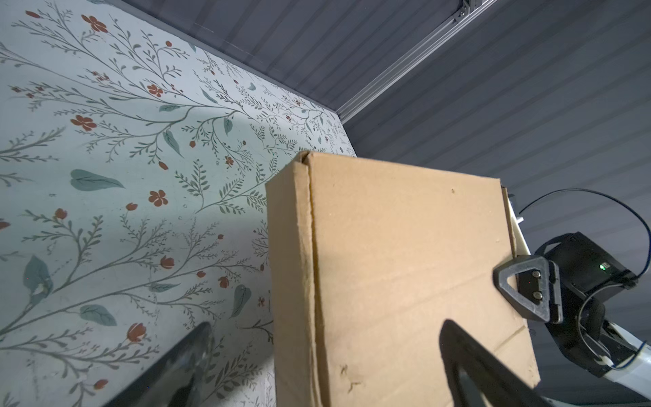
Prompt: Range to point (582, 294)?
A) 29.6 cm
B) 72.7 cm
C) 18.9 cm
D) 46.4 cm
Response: A

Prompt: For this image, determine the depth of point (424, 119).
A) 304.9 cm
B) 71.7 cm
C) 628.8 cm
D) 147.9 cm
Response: B

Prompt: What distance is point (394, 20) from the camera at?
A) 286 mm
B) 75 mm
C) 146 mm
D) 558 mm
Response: D

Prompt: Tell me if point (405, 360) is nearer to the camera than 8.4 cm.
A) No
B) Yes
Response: A

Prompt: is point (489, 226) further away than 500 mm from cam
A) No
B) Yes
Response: A

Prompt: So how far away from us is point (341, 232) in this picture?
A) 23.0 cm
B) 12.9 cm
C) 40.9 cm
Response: B

